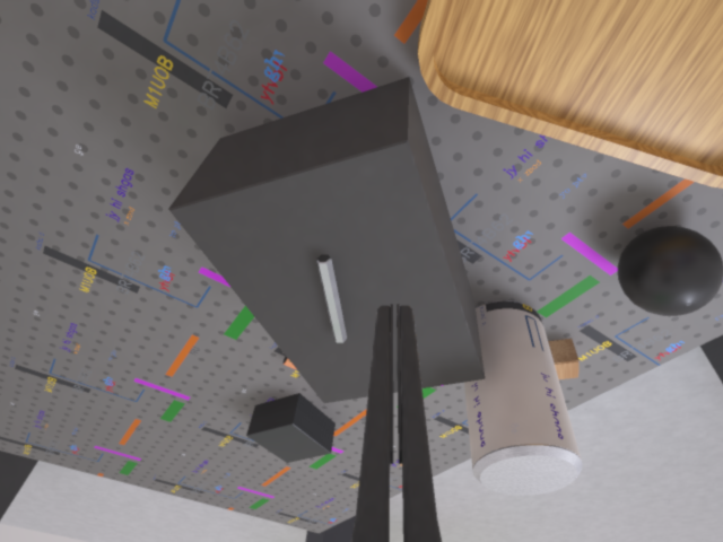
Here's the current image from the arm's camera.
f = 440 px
Prompt: How much extra distance from the camera does the ball at column 670, row 271 have compared with the box at column 350, row 216?
[A] 3.7 centimetres
[B] 7.6 centimetres
Response: A

Prompt: does the block at column 565, row 358 sit further than 70 centimetres away from the lens
[A] Yes
[B] No
Response: B

Prompt: Tell me the distance from the viewpoint to the surface at column 546, row 221.
[A] 49.8 centimetres
[B] 27.8 centimetres
Response: B

Prompt: Estimate, in the real 3D scene, the distance from the ball at column 670, row 271 to the box at column 350, row 216.
[A] 18.7 centimetres
[B] 36.2 centimetres
Response: A

Prompt: Is the can at column 519, row 407 less than 10 centimetres out from the lens?
[A] Yes
[B] No
Response: B

Prompt: Range to the surface at column 318, row 246?
[A] 21.3 centimetres
[B] 12.8 centimetres
[C] 35.6 centimetres
Response: A

Prompt: In three-dimensional space, how far apart are the block at column 565, row 358 and the surface at column 318, row 246?
[A] 43.0 centimetres
[B] 77.2 centimetres
[C] 23.9 centimetres
Response: C

Prompt: Estimate, in the real 3D scene, the distance from the can at column 519, row 407 to the surface at column 612, row 391.
[A] 181.2 centimetres
[B] 100.3 centimetres
Response: A

